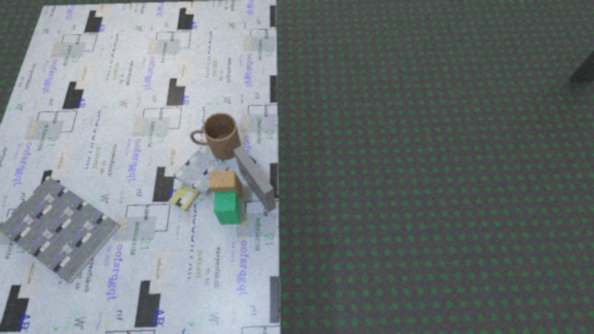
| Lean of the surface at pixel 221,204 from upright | 90 degrees |
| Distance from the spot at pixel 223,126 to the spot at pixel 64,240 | 47.8 cm |
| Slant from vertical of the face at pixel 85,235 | 90 degrees |
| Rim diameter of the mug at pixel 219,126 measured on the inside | 7.7 cm |
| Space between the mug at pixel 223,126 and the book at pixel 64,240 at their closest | 27.4 cm |
